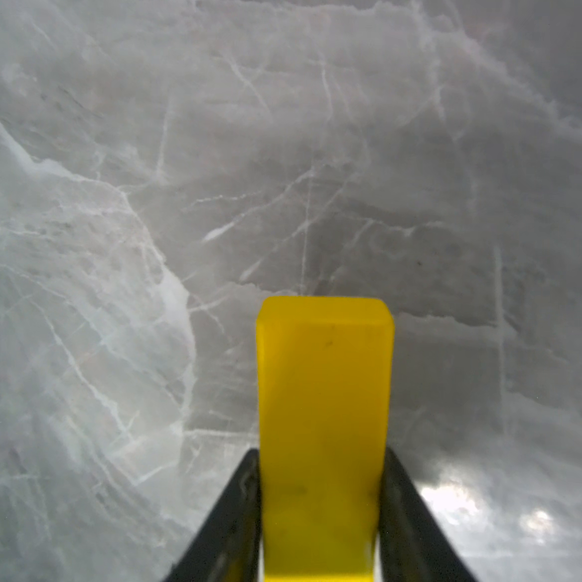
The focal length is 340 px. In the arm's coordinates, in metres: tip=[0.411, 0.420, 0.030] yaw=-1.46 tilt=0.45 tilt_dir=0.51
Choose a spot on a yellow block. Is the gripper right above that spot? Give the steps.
Yellow block: pixel (319, 489)
Spot straight below the gripper: (306, 469)
Offset right in the picture ≈ 0.006 m
Offset up in the picture ≈ 0.004 m
Picture right, in the arm's axes = (cos(yaw), sin(yaw)) = (cos(-1.46), sin(-1.46)) = (0.111, -0.994)
Picture up, in the arm's axes = (-sin(yaw), cos(yaw)) = (0.994, 0.111)
Move = offset right × picture right + offset up × picture up = 0.006 × (0.111, -0.994) + 0.004 × (0.994, 0.111) = (0.005, -0.006) m
Goal = tip + move = (0.411, 0.420) + (0.005, -0.006) = (0.416, 0.414) m
Distance to move = √(0.005² + (-0.006)²) = 0.008 m
Lined up (within 0.02 m)? 0.008 < 0.02, so yes
